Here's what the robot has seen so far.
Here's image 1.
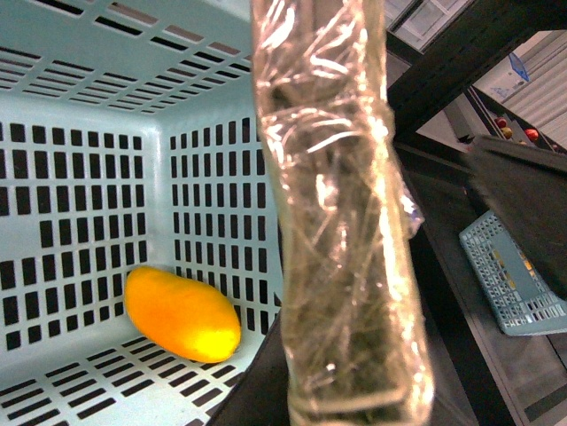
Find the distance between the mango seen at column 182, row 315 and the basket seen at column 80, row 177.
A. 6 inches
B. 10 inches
A.
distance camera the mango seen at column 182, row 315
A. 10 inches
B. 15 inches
A.
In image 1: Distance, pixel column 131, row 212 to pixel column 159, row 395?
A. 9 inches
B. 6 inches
B.
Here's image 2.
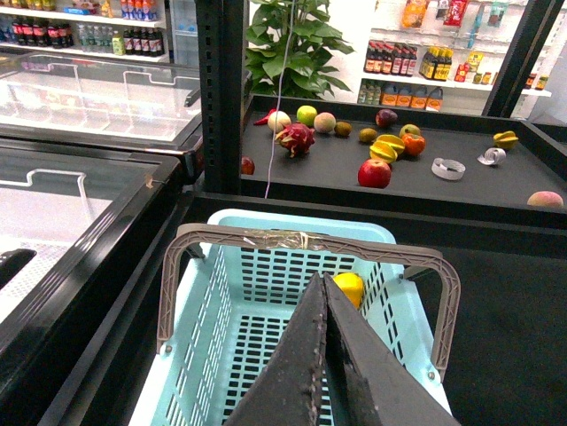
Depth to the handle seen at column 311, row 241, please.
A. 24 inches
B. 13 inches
B.
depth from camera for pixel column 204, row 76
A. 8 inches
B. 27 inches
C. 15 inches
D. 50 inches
B.
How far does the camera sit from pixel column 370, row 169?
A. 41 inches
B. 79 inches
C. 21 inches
A.
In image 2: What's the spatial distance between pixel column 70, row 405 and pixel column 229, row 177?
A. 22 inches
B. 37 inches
A.
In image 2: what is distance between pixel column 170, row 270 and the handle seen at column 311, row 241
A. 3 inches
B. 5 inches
B.
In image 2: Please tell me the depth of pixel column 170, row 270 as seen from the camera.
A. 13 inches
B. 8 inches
A.
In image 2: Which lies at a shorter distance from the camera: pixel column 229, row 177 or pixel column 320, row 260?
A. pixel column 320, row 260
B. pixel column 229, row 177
A.
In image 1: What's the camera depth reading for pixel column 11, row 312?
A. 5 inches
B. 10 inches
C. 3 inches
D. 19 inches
B.
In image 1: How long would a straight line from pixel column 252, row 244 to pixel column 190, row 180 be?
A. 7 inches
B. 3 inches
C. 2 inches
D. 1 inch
B.
